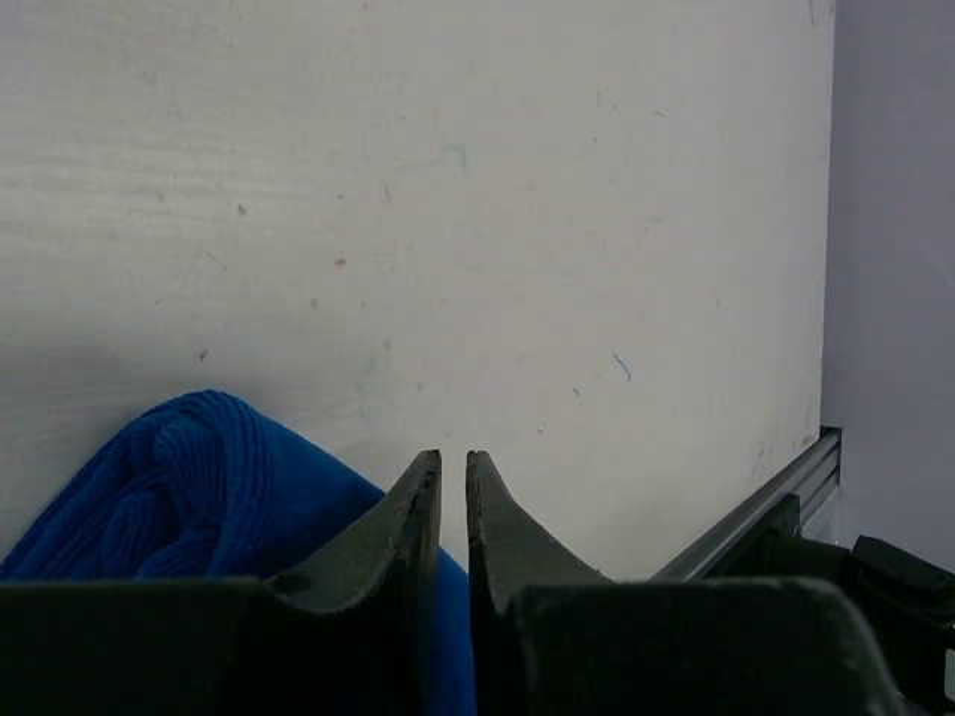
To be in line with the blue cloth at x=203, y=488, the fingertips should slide 54 mm to the left.
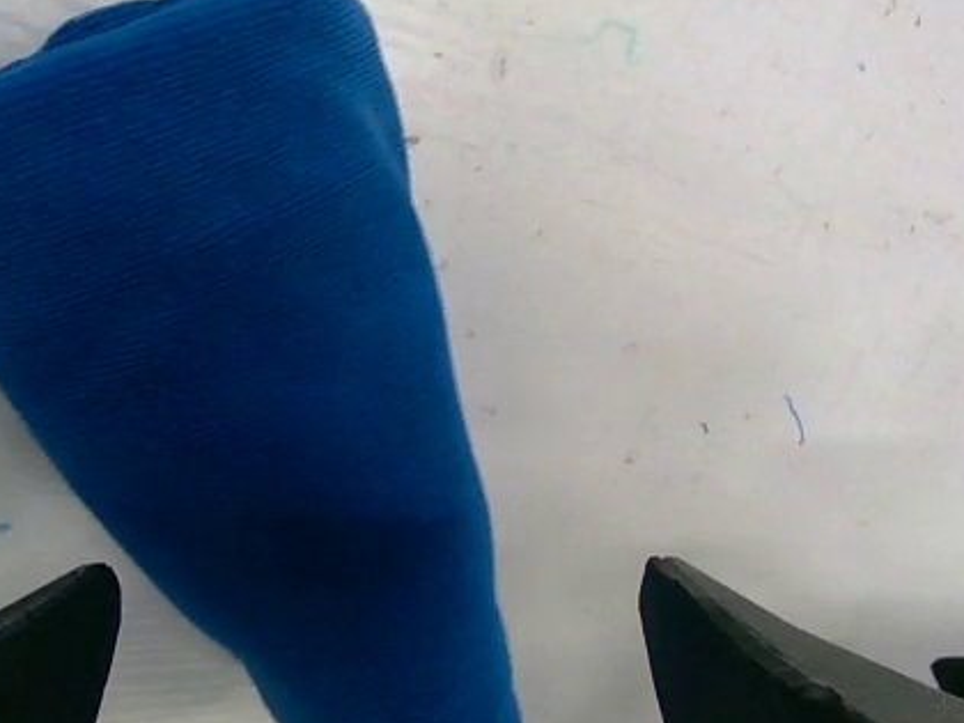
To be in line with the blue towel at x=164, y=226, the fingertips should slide 29 mm to the left.
